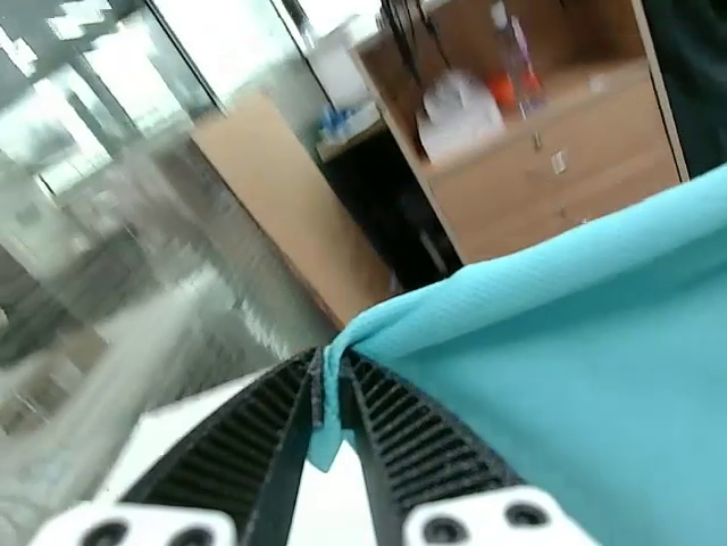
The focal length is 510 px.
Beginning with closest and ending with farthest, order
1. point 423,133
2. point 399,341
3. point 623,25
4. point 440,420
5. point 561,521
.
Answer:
point 561,521 < point 440,420 < point 399,341 < point 623,25 < point 423,133

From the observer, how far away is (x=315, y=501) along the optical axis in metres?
0.39

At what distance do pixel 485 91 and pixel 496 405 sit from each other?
1.25 m

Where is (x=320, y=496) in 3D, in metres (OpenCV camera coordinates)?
(-0.031, 0.168, 0.388)

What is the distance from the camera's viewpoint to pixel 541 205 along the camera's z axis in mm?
1213

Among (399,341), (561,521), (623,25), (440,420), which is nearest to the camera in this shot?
(561,521)

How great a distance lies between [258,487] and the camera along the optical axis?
0.09 meters

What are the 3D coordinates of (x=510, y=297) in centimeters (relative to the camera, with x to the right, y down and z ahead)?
(3.4, 0.6, 11.9)

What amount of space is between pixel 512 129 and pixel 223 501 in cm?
118.8

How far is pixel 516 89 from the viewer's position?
1.25 m

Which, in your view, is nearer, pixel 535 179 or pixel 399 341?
pixel 399 341

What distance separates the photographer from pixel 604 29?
3.843ft

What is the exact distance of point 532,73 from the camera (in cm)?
123.1

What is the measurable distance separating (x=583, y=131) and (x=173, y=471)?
1.21 metres

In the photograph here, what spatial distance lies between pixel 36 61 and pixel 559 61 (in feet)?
3.76

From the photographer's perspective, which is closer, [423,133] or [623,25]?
[623,25]

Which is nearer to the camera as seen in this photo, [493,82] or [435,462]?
[435,462]

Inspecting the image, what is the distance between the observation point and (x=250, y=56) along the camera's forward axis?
1602 millimetres

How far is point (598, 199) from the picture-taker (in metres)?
1.19

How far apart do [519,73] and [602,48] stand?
19.9cm

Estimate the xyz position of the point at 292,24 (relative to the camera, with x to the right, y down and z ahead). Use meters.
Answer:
(-0.271, -0.961, 1.991)

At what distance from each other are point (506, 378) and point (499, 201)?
1.15 metres

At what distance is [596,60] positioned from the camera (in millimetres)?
1217
